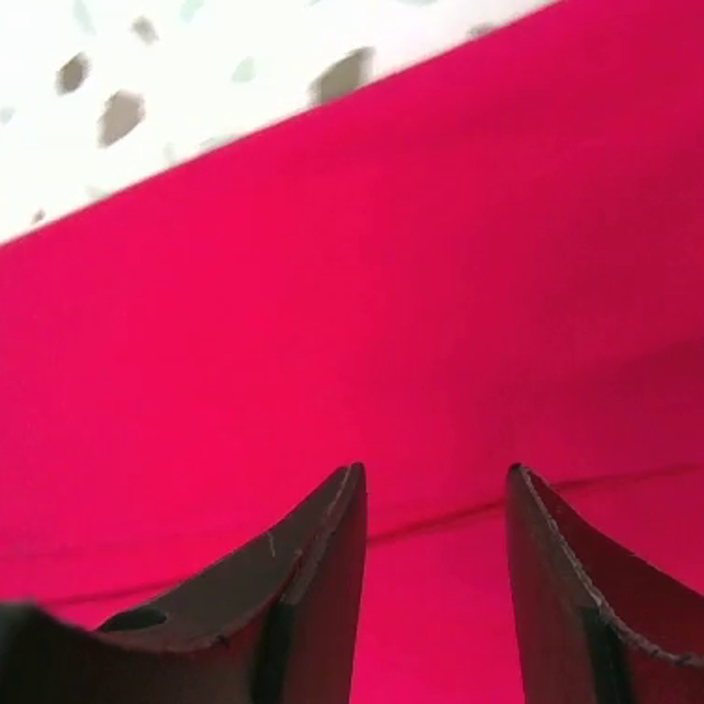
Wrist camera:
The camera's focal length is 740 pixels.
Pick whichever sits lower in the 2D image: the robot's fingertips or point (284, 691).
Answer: Point (284, 691) is lower in the 2D image.
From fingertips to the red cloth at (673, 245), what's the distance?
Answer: That's about 3.1 inches.
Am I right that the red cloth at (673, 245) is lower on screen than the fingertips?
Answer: No.
